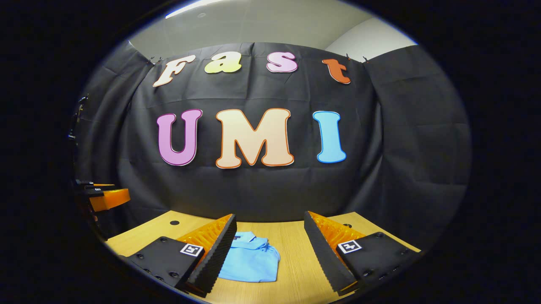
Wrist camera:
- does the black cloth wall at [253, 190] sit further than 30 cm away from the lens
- yes
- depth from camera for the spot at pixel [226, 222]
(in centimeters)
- 11.4 cm
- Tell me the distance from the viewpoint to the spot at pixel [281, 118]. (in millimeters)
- 618 mm
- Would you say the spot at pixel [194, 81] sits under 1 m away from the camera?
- yes
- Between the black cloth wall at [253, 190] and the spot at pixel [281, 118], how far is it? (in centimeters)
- 40.2 cm
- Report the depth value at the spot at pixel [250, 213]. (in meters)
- 0.604 m
